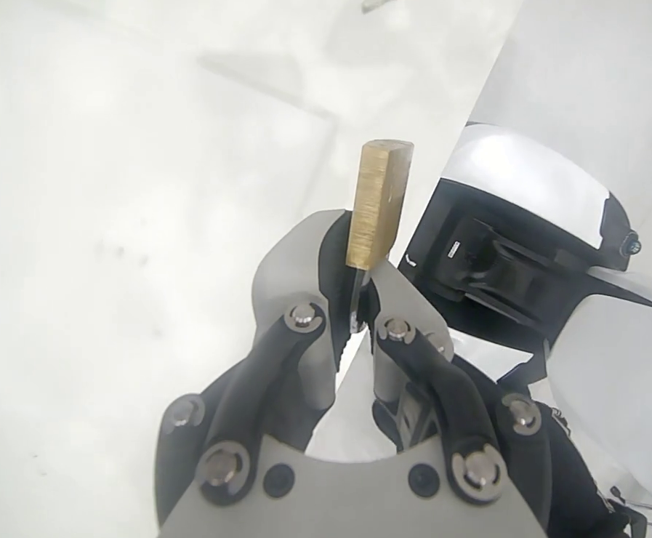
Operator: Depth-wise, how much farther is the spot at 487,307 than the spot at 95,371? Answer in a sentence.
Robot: The spot at 487,307 is 59.9 cm farther back.
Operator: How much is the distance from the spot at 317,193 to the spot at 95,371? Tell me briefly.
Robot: Close to 23.5 cm.
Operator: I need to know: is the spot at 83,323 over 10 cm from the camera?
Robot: yes
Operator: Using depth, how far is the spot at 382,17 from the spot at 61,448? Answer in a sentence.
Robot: My estimate is 45.5 cm.
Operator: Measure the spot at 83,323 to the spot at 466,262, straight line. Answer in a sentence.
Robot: I get 82.5 cm.
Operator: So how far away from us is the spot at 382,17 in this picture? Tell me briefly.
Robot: Depth: 24.5 cm.
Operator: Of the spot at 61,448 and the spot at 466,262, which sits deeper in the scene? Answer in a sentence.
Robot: The spot at 466,262 is further.
